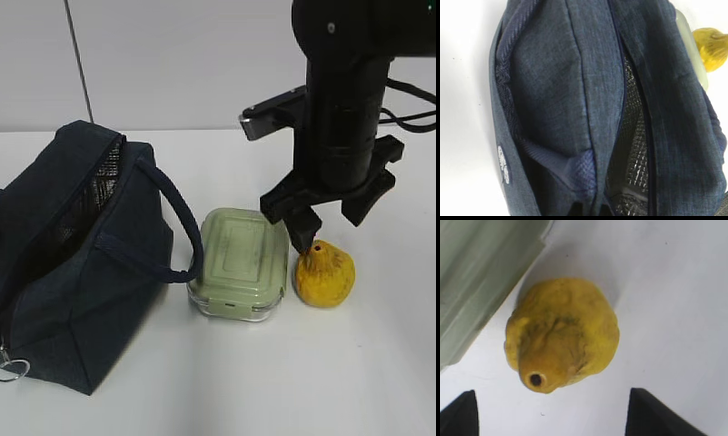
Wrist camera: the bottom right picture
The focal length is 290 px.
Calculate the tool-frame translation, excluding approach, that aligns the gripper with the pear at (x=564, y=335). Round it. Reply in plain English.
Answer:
The horizontal and vertical correction to target the pear at (x=564, y=335) is 1 cm right and 2 cm up.
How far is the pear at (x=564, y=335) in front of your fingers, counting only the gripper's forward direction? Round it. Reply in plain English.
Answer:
Measured along the approach axis, the fingertips are short of the pear at (x=564, y=335) by 4 cm.
